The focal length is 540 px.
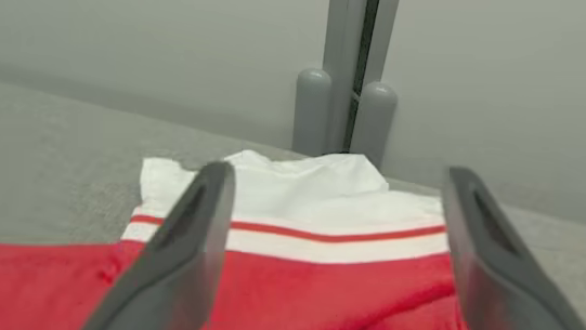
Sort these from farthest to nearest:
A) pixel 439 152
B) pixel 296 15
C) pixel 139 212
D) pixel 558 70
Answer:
pixel 439 152, pixel 296 15, pixel 558 70, pixel 139 212

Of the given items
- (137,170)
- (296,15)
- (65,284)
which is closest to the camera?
(65,284)

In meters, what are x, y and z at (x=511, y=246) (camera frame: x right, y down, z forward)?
(0.035, 0.013, 0.083)

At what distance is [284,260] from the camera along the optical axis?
23.7cm

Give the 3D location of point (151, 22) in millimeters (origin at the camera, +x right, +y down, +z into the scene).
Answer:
(-154, -157, 590)

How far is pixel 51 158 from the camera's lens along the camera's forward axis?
0.984 feet

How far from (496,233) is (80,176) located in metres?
0.250

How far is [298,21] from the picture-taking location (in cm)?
53.4

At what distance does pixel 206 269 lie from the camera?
3.52 inches

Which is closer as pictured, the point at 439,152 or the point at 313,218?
the point at 313,218

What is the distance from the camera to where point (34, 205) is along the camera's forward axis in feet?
0.885

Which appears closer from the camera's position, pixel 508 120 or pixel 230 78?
pixel 508 120

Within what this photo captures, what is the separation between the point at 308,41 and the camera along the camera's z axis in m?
0.546

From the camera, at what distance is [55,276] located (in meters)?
0.219

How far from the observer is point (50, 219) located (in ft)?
0.862

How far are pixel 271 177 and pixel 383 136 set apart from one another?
31.6 centimetres

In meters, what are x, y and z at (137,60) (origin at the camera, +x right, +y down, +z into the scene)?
(-0.181, -0.124, 0.633)

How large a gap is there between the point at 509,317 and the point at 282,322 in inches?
5.56

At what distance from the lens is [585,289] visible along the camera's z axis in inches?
9.88

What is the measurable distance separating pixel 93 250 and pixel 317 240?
9.9 cm

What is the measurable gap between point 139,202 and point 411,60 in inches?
13.64

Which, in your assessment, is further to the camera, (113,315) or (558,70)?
(558,70)

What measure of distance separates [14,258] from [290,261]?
0.367 feet
